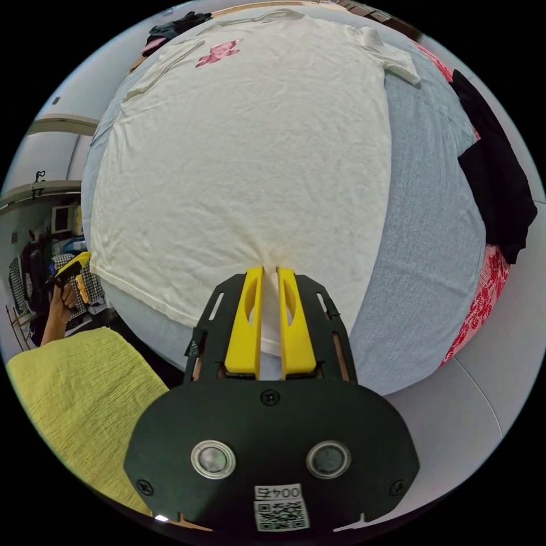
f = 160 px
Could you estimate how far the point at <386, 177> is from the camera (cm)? 16.2
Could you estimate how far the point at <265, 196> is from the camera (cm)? 19.9
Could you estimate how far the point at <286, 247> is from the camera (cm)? 21.4
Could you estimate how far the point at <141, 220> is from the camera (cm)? 23.7
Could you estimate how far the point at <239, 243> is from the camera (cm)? 22.2
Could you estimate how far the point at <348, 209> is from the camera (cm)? 18.6
